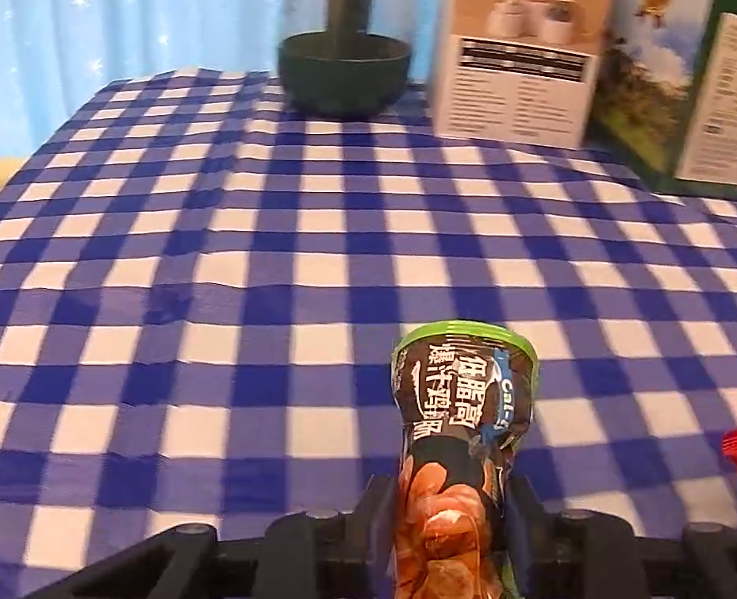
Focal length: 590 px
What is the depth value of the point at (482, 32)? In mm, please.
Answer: 447 millimeters
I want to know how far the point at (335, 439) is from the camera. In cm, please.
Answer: 24.6 centimeters
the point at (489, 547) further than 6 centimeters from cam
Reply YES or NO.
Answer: YES
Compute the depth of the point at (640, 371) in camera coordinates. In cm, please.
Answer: 28.4 centimeters
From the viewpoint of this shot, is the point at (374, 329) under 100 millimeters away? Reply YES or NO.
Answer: NO
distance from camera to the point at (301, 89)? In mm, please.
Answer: 508 millimeters
